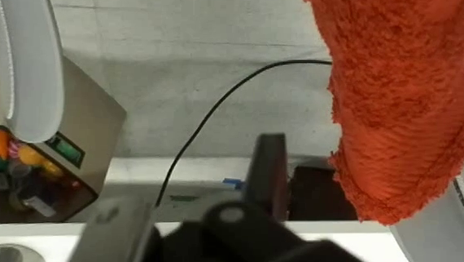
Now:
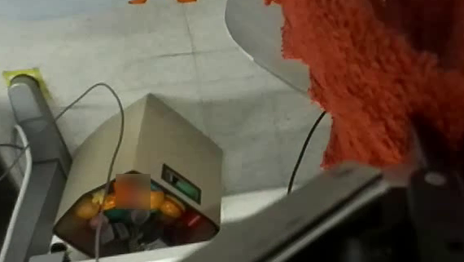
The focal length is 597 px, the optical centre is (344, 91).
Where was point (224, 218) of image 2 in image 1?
[124, 180]
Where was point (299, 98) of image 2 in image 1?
[210, 69]
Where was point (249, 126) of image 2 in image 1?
[155, 92]
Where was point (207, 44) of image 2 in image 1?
[110, 0]
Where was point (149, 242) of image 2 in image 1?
[27, 197]
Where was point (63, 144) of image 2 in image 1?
out of view
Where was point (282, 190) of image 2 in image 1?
[189, 161]
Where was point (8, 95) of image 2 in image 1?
out of view
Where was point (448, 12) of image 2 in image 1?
moved
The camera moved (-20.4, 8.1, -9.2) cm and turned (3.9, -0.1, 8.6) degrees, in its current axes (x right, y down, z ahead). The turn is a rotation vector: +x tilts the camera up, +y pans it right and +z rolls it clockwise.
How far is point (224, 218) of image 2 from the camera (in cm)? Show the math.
In image 1: (124, 180)
Lens distortion: small
Corrected for the turn = (124, 180) rotated by (-3.9, 0.1, -8.6) degrees = (141, 254)
Shift in x = 141 - 224 = -83 px
Pixels from centre = 141 - 344 = -203 px
Depth = (focal length × move right - pixels from centre × move ahead) / shift = (597 × (-20.4) - (-203) × (-9.2)) / (-83) = (-12178.8 - 1867.6) / (-83) = -14046.4 / (-83) = 169.2 cm
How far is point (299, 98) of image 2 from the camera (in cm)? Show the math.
In image 1: (210, 69)
Lens distortion: small
Corrected for the turn = (210, 69) rotated by (-3.9, 0.1, -8.6) degrees = (212, 130)
Shift in x = 212 - 299 = -87 px
Pixels from centre = 212 - 344 = -132 px
Depth = (focal length × move right - pixels from centre × move ahead) / shift = (597 × (-20.4) - (-132) × (-9.2)) / (-87) = (-12178.8 - 1214.4) / (-87) = -13393.2 / (-87) = 153.9 cm
